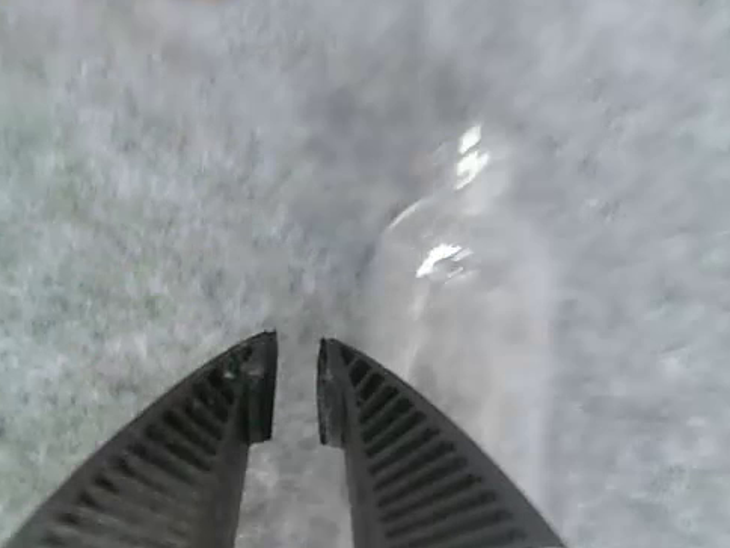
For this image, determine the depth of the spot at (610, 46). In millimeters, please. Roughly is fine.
204 millimeters
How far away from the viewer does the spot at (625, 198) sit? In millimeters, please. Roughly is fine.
202 millimeters
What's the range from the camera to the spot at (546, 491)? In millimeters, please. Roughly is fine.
184 millimeters
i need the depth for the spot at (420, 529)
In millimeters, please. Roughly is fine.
88 millimeters
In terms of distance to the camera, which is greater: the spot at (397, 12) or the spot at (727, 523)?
The spot at (727, 523)
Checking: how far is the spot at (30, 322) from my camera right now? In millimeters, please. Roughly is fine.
142 millimeters
